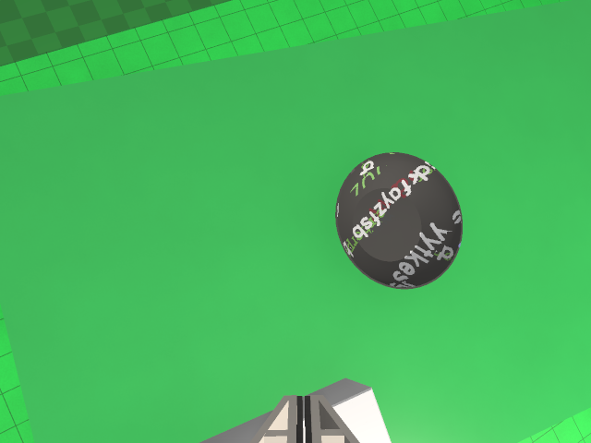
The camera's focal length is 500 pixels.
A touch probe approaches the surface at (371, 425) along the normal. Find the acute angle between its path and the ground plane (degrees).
~90°
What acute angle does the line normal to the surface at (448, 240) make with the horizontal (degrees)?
~39°
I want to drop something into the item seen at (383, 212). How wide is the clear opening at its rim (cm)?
~7.9 cm
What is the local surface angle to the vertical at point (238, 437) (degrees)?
~0°
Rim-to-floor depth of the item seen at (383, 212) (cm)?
~1.8 cm
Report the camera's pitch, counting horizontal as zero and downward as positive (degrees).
~72°
